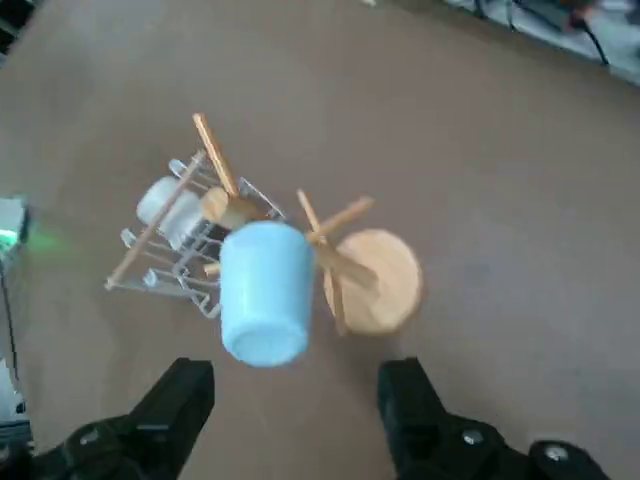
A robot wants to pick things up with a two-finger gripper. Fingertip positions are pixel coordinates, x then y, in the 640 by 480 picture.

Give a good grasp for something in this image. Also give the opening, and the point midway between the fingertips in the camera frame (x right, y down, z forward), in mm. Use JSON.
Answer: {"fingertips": [[157, 269], [167, 301]], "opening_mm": 59, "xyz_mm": [-242, 62, 581]}

